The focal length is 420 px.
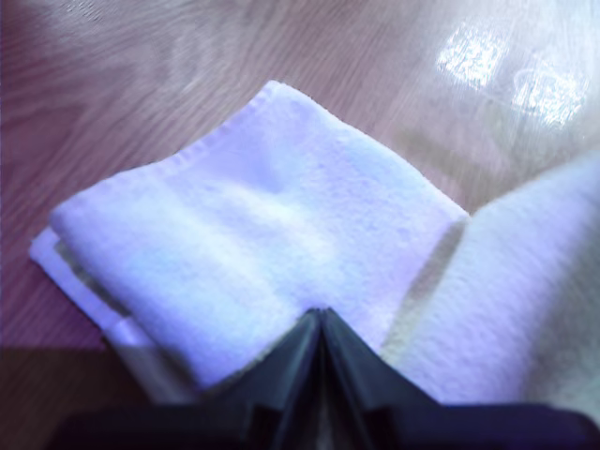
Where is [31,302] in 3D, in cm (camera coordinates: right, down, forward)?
(-8.0, 2.1, 12.3)

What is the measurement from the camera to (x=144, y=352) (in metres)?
0.116

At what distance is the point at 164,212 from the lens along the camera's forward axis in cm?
13.3

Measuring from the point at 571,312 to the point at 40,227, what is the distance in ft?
0.601

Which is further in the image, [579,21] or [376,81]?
[579,21]

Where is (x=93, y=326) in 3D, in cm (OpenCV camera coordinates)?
(-6.2, 2.8, 12.4)

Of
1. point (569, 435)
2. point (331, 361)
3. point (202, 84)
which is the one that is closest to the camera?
point (569, 435)

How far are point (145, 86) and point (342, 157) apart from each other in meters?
0.094

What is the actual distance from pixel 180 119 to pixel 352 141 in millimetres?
75

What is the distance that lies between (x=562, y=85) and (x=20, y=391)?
34.1 centimetres

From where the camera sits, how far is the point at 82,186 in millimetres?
151

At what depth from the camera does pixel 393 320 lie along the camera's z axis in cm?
13.8

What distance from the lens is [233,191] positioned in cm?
14.9

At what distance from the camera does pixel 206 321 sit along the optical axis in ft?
0.379

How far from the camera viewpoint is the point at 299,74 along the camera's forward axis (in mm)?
224

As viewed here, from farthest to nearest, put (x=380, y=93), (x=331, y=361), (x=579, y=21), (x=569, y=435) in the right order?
(x=579, y=21), (x=380, y=93), (x=331, y=361), (x=569, y=435)

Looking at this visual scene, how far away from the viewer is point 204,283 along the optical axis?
121 millimetres

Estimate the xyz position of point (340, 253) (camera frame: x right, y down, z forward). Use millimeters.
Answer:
(12, 8, 145)

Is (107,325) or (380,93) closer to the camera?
(107,325)

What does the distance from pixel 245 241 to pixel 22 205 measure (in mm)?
75

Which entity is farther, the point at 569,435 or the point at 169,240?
the point at 169,240

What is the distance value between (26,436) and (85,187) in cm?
8.1

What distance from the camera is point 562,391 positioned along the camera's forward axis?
0.138m
